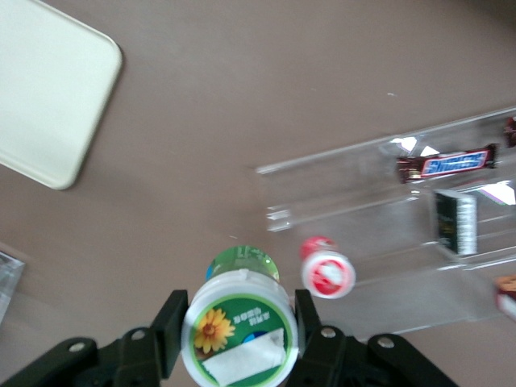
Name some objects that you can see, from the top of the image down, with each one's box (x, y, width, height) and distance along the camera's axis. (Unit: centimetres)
white rectangular tray: [0, 0, 122, 189], 50.1 cm
clear plastic tray: [256, 108, 260, 231], 52.1 cm
brown red snack package: [397, 144, 101, 39], 47.1 cm
black white small box: [435, 189, 42, 67], 37.8 cm
red white bottle: [300, 235, 56, 64], 36.2 cm
clear plastic tray: [0, 252, 24, 70], 55.5 cm

